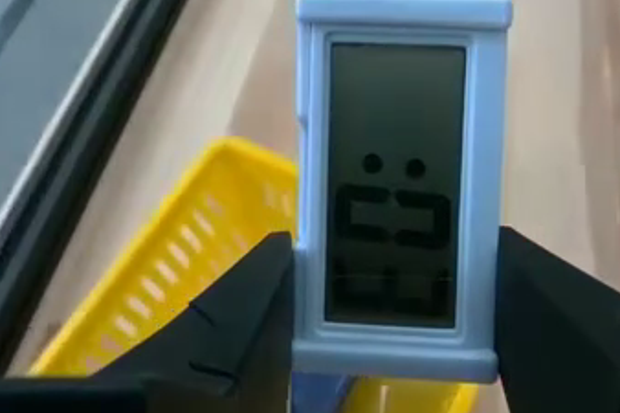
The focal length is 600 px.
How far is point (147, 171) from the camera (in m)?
0.273
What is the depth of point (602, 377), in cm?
6.4
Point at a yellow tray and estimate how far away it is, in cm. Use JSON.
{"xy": [228, 206], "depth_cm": 21.5}
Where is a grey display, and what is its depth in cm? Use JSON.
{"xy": [398, 81], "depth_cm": 9.0}
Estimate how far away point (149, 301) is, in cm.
19.6
